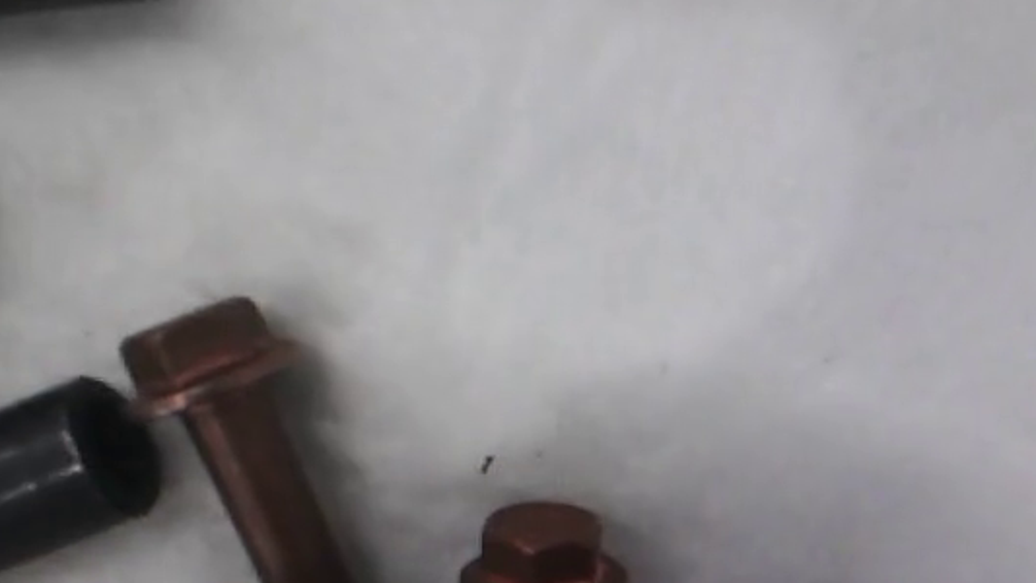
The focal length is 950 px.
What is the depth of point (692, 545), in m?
0.124
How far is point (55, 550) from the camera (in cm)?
10.8
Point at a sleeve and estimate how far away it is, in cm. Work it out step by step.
Position in the image: (43, 477)
Edge pixels: (12, 405), (68, 545)
Apparent size = sqrt((68 - 12)**2 + (545 - 405)**2) = 151 px
Actual size ~ 1.6 cm
Depth = focal length * actual size / apparent size = 950 * 1.6 / 151 = 10.1 cm
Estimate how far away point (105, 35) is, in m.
0.109
